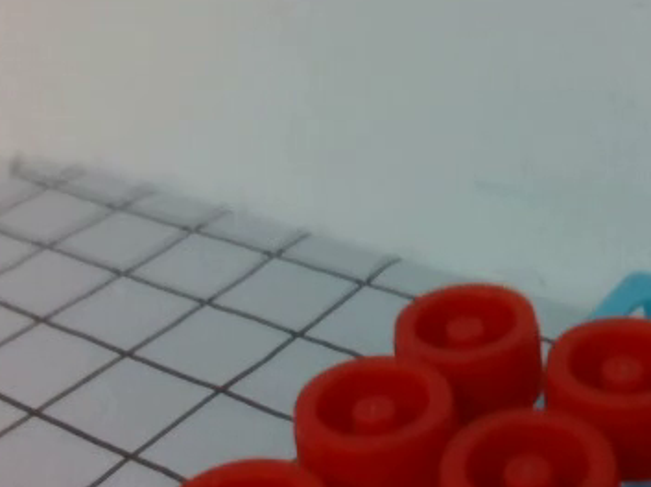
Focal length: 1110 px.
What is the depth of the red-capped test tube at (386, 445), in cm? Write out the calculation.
Real size ~ 2.6 cm
Endpoints: (304, 464), (455, 430)
Apparent size = sqrt((455 - 304)**2 + (464 - 430)**2) = 155 px
Distance from the camera = focal length * real size / apparent size = 1110 * 2.6 / 155 = 18.6 cm
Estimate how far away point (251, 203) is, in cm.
46.6
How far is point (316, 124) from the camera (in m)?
0.41
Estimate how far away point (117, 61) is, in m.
0.46
